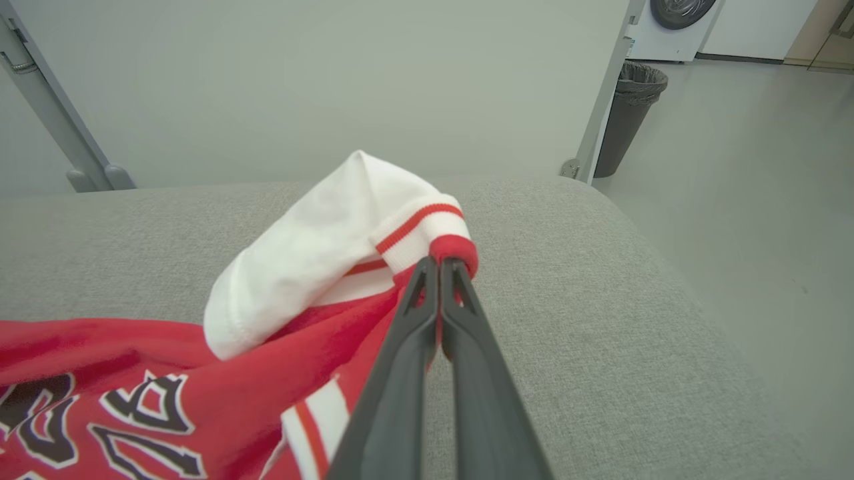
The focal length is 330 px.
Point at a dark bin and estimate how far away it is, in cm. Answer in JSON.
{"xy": [642, 84], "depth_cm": 87.3}
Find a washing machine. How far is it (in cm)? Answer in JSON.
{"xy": [668, 32], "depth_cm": 220.7}
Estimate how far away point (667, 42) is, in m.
2.252
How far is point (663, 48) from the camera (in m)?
2.280
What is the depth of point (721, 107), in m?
1.712
